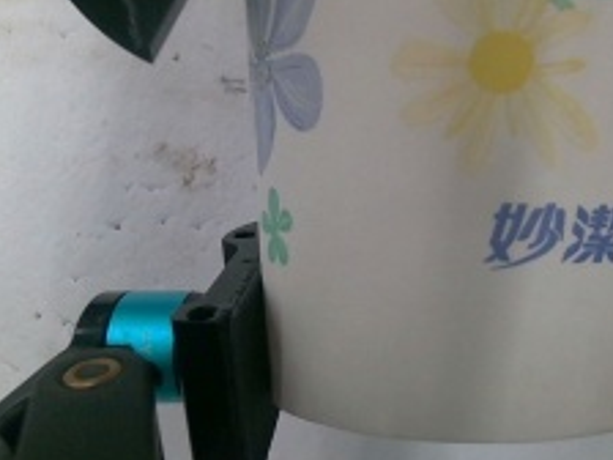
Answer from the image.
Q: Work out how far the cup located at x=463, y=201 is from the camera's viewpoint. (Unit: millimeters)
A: around 52 mm
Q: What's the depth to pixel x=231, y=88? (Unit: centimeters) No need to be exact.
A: around 20 cm
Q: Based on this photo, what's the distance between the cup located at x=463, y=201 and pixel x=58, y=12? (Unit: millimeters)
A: around 200 mm
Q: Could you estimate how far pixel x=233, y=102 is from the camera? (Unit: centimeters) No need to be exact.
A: around 20 cm
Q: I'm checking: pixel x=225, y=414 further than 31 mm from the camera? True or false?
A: true
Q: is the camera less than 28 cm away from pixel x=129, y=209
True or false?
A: true
